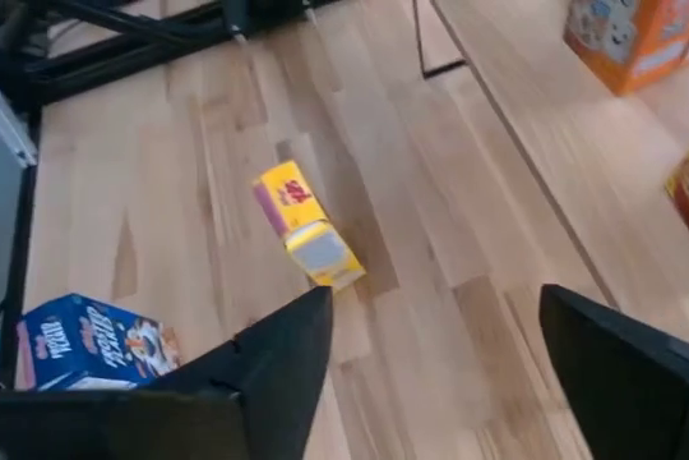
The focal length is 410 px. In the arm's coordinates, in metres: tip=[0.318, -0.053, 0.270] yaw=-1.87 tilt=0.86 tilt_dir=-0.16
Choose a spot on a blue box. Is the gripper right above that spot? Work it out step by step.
Blue box: pixel (95, 346)
Going straight down, the gripper lands at: (464, 405)
Offset right in the picture ≈ -0.273 m
Offset up in the picture ≈ 0.033 m
Picture right, in the arm's axes = (cos(yaw), sin(yaw)) = (cos(-1.87), sin(-1.87)) = (-0.295, -0.956)
Picture up, in the arm's axes = (-sin(yaw), cos(yaw)) = (0.956, -0.295)
Move = offset right × picture right + offset up × picture up = -0.273 × (-0.295, -0.956) + 0.033 × (0.956, -0.295) = (0.112, 0.251) m
Target = tip + move = (0.318, -0.053) + (0.112, 0.251) = (0.430, 0.198) m
Length of the move = √(0.112² + 0.251²) = 0.275 m
Lined up (within 0.02 m)? 0.275 ≥ 0.02, so no
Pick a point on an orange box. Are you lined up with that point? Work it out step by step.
Orange box: pixel (630, 36)
Going straight down, the gripper lands at: (464, 405)
Offset right in the picture ≈ 0.119 m
Offset up in the picture ≈ 0.188 m
Picture right, in the arm's axes = (cos(yaw), sin(yaw)) = (cos(-1.87), sin(-1.87)) = (-0.295, -0.956)
Picture up, in the arm's axes = (-sin(yaw), cos(yaw)) = (0.956, -0.295)
Move = offset right × picture right + offset up × picture up = 0.119 × (-0.295, -0.956) + 0.188 × (0.956, -0.295) = (0.145, -0.169) m
Target = tip + move = (0.318, -0.053) + (0.145, -0.169) = (0.463, -0.222) m
Length of the move = √(0.145² + (-0.169)²) = 0.223 m
Lined up (within 0.02 m)? 0.223 ≥ 0.02, so no
